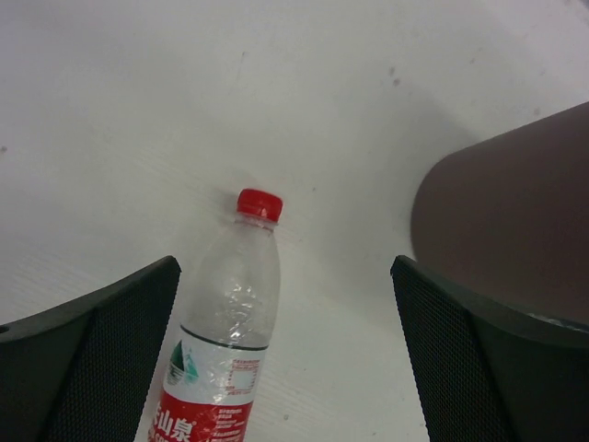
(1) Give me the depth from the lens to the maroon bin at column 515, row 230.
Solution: 22.1 cm
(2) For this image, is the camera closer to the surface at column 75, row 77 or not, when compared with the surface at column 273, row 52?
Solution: yep
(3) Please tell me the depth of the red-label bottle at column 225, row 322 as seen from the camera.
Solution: 22.7 cm
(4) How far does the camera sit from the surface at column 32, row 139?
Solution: 23.5 cm
